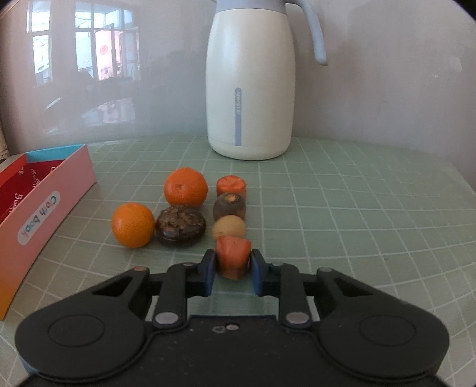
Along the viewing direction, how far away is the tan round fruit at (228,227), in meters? It's about 0.163 m away.
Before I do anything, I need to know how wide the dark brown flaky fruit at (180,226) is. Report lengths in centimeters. roughly 4.1 cm
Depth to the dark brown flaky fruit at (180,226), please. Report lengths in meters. About 0.170 m from the camera.
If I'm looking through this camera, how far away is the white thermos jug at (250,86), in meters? Approximately 0.241 m.
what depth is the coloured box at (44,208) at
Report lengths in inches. It's about 6.7 in away.
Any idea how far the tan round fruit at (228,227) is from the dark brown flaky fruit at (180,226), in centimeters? Around 3.9 cm, point to point.
